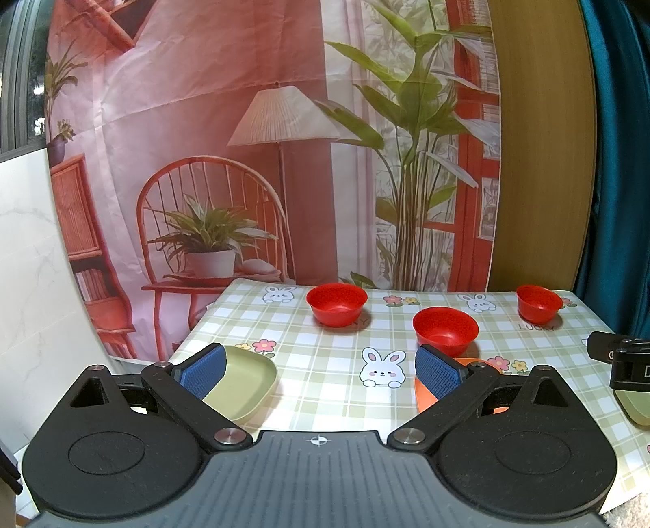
**So is the surface at (226, 166) further from the camera than 88 cm, would you say? (yes/no)**
No.

**Order the surface at (267, 264) and the green plate @ (244, 384) by distance to the camera: which is closest?**
The green plate @ (244, 384).

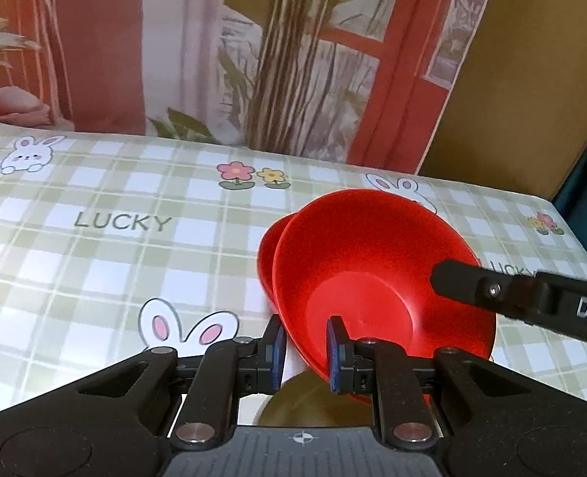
**So is the table @ (64, 258) further from the camera than 45 cm, would you say? (yes/no)**
No.

**Order the surface at (252, 327) and the surface at (519, 346) by distance to the camera: which is closest?**
The surface at (252, 327).

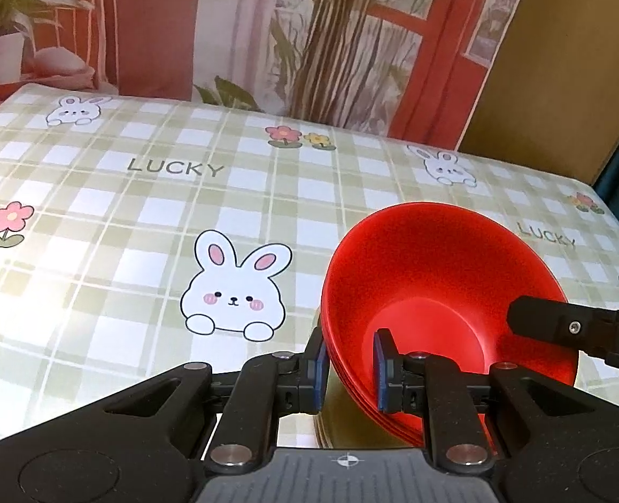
**So is the surface at (507, 310) further from the camera than 40 cm, would you say? (yes/no)**
No.

**Order the table @ (116, 255) and the surface at (364, 94) by distance to the camera: which is closest?**
The table @ (116, 255).

